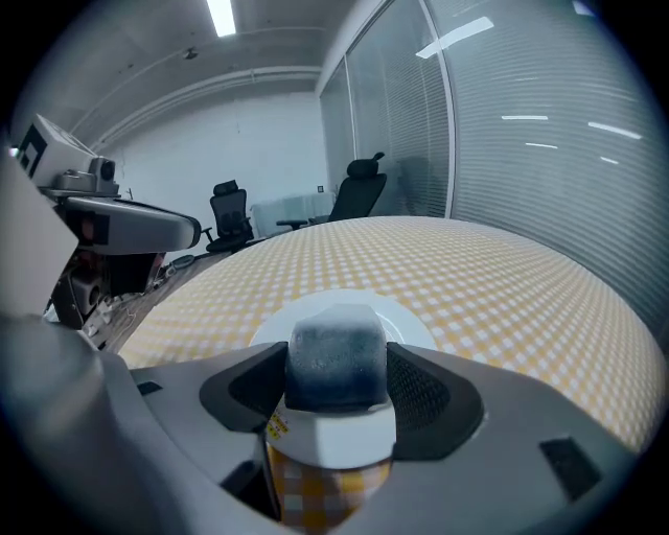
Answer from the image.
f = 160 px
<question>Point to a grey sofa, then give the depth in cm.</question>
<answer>I can't find the grey sofa in this picture.</answer>
